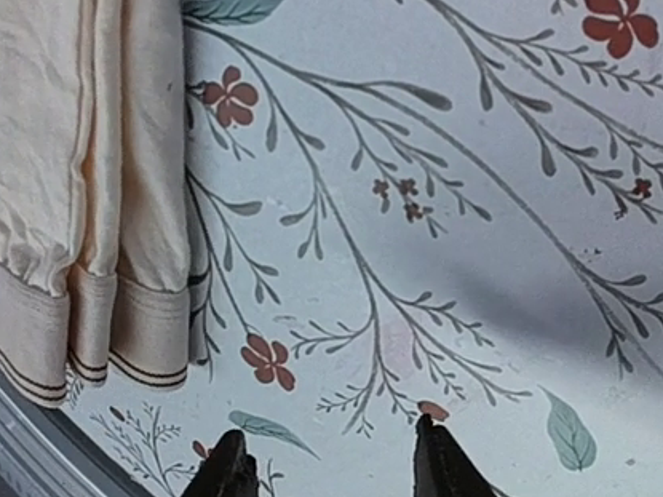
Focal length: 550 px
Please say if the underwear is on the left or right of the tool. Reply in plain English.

From the hand's current position, the underwear is to the left.

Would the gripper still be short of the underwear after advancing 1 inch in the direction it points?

yep

